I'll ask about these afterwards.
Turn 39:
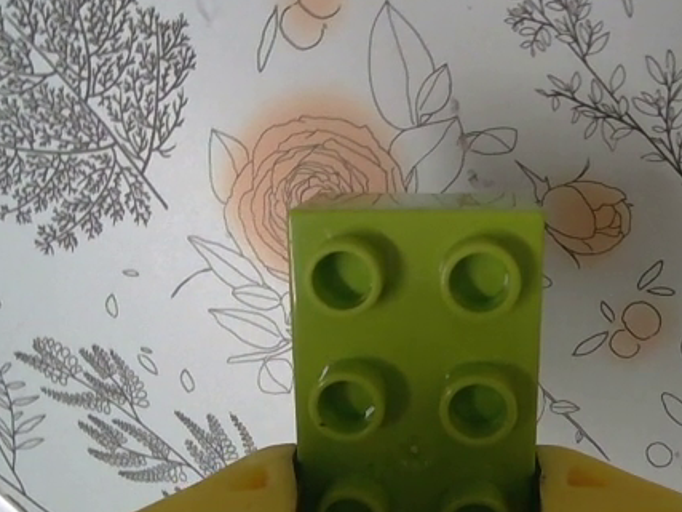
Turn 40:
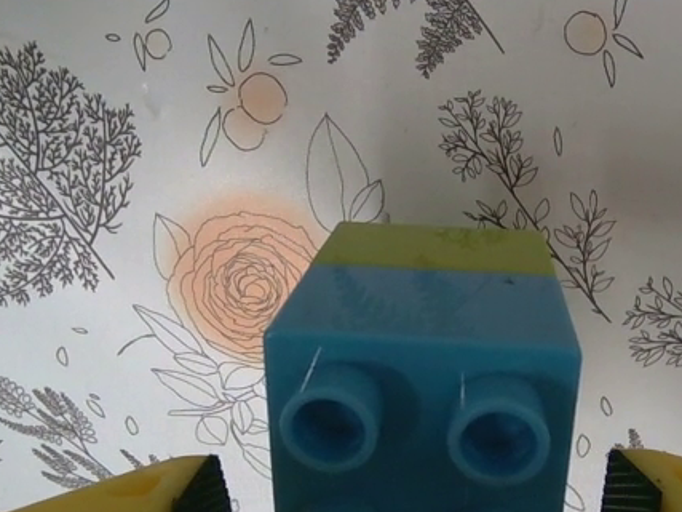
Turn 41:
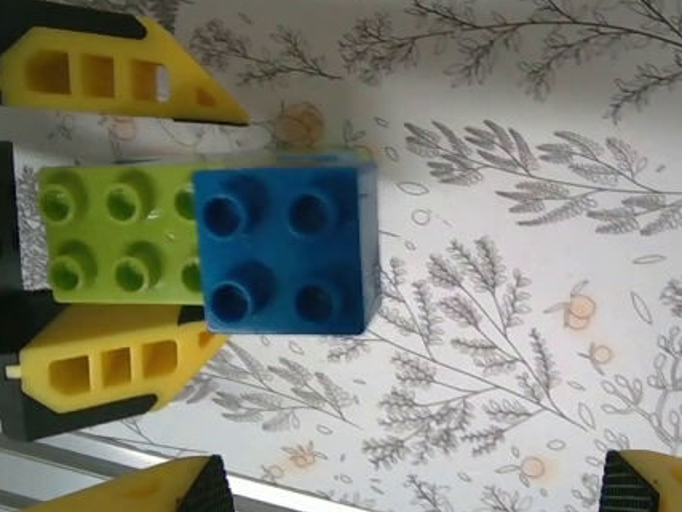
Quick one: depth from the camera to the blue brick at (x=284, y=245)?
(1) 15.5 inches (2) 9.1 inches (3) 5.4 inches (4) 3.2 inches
3
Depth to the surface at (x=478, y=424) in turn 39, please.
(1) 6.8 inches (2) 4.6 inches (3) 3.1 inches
3
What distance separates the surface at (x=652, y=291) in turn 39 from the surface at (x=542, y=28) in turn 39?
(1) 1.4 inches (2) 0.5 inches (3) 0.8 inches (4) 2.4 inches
4
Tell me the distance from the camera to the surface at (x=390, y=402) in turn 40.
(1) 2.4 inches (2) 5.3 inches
1
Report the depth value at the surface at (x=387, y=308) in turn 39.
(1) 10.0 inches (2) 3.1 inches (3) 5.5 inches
2
